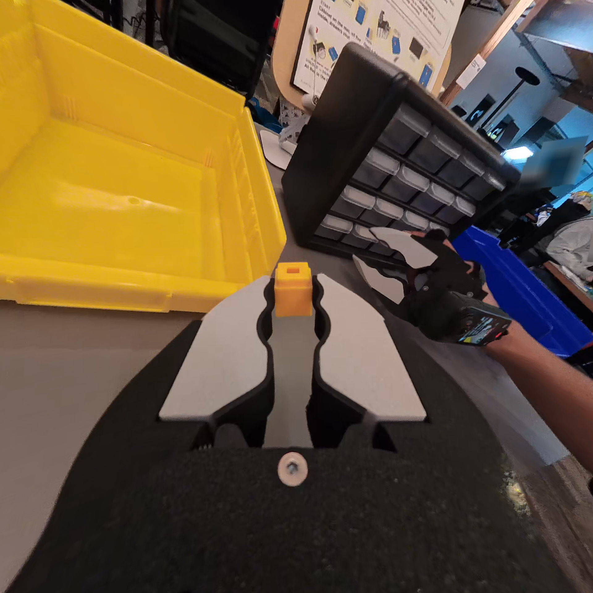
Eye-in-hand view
Is the spot at pixel (x=369, y=552) at less than 2 cm from the camera?
nope
Can you tell how far the spot at pixel (x=149, y=211) is from the camera (centimeters)?
26.8 cm
Would you say the spot at pixel (x=492, y=45) sits under 700 cm away from the camera?
yep
How far back from the lens is the spot at pixel (x=344, y=327) (centimeters)?
9.0 cm
Tell me the distance from the viewpoint to the spot at pixel (x=428, y=102). (Unit: centimeters)
24.3 cm
